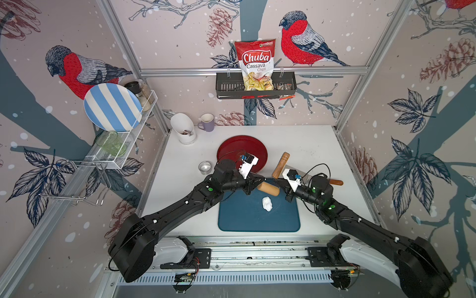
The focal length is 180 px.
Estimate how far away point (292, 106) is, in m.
1.188
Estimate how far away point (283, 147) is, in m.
1.127
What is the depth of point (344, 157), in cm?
109.3
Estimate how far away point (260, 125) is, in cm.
126.3
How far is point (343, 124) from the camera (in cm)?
122.6
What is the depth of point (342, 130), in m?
1.256
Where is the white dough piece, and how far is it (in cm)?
(267, 204), 87.3 cm
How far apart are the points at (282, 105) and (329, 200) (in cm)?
70.1
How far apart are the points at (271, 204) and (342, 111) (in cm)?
78.2
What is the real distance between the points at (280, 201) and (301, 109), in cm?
62.7
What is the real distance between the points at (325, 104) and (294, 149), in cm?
36.9
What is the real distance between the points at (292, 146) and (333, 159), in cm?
24.9
